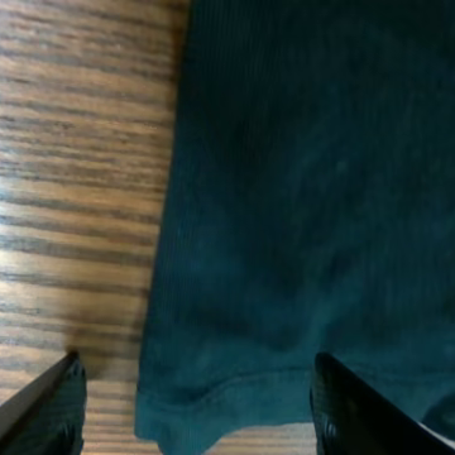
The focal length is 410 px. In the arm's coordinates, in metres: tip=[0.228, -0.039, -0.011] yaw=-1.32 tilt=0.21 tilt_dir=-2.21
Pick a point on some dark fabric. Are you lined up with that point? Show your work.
Dark fabric: pixel (384, 225)
Spot straight below the gripper: (196, 361)
Offset right in the image ≈ 0.040 m
Offset up in the image ≈ 0.034 m
Image right, in the arm's axes = (cos(yaw), sin(yaw)) = (cos(-1.32), sin(-1.32)) = (0.248, -0.969)
Image up, in the arm's axes = (-sin(yaw), cos(yaw)) = (0.969, 0.248)
Move = offset right × image right + offset up × image up = 0.040 × (0.248, -0.969) + 0.034 × (0.969, 0.248) = (0.043, -0.030) m
Target = tip + move = (0.228, -0.039) + (0.043, -0.030) = (0.271, -0.069) m
Distance to move = √(0.043² + (-0.030)²) = 0.052 m
Lined up (within 0.02 m)? 0.052 ≥ 0.02, so no
